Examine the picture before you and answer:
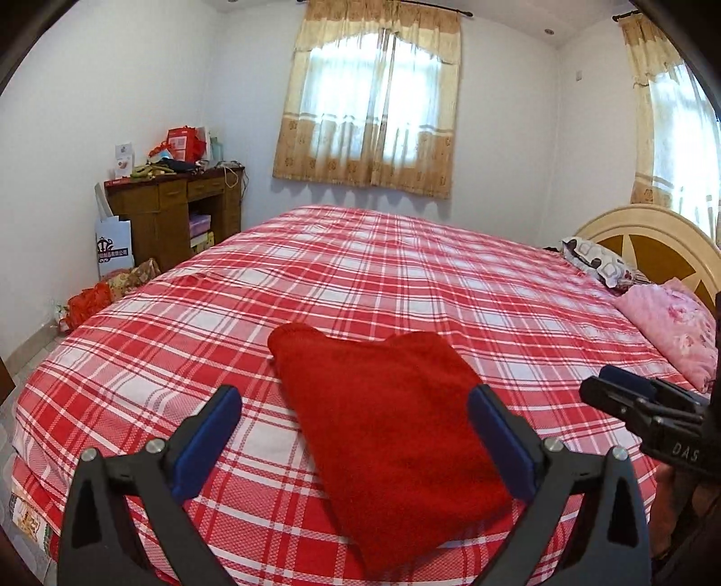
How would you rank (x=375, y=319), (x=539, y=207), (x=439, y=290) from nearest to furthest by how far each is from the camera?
(x=375, y=319) < (x=439, y=290) < (x=539, y=207)

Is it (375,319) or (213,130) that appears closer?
(375,319)

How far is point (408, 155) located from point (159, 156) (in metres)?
1.823

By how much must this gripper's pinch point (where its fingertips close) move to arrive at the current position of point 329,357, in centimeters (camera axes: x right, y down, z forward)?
(-2.3, 1.5, 14.3)

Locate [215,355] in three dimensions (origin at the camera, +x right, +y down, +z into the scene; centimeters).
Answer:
(-15.8, 5.5, 28.8)

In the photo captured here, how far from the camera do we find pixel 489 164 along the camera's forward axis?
68.72 inches

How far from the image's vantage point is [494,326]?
440mm

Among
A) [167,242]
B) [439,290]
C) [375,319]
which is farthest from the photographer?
[167,242]

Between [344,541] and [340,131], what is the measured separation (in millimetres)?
2185

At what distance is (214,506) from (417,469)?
157 mm

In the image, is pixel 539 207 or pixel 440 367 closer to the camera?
pixel 440 367

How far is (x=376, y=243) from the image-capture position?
0.783 meters

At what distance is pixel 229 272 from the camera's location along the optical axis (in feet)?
1.536

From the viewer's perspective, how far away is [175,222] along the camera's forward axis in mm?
1336

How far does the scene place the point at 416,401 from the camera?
23.3 cm

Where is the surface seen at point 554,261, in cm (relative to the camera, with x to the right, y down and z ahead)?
(94.2, -21.6, 102.5)

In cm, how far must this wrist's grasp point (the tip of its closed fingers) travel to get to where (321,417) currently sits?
10.5

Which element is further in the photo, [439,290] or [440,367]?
[439,290]

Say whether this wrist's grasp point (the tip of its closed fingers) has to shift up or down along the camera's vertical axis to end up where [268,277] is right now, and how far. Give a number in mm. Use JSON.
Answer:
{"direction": "up", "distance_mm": 89}

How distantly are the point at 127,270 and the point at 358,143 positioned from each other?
1795mm

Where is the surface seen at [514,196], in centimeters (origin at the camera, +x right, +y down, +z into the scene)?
(130.0, -89.8, 181.3)

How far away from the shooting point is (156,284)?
1.333 ft

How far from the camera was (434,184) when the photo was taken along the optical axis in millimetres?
1842

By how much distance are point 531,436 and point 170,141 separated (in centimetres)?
237.6

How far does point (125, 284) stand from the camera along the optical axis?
1.114 meters

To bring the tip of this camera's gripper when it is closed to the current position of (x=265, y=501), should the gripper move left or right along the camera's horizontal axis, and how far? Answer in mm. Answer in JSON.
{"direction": "left", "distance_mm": 66}

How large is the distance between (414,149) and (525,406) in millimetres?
1977
